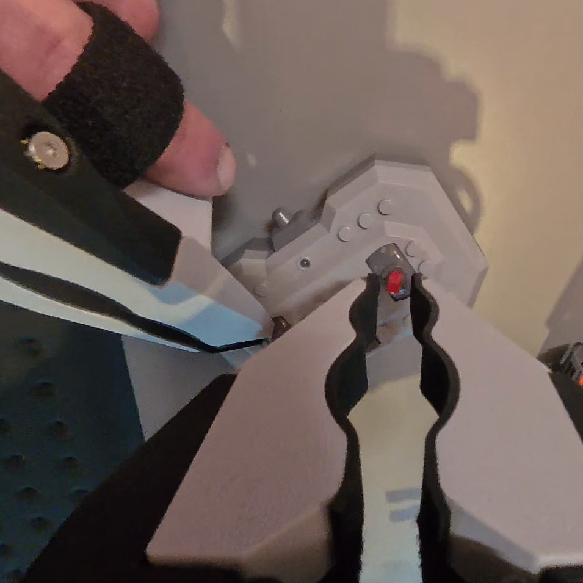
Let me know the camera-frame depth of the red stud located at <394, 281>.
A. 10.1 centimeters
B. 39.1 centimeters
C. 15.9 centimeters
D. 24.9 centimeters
C
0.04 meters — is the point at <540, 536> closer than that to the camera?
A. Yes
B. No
B
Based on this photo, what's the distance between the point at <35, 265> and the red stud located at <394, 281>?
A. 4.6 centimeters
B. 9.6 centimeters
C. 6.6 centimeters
B
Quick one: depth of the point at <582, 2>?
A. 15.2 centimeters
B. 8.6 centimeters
A
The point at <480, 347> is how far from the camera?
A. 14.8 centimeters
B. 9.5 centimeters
B
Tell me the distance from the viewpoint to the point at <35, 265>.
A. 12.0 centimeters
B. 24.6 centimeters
A
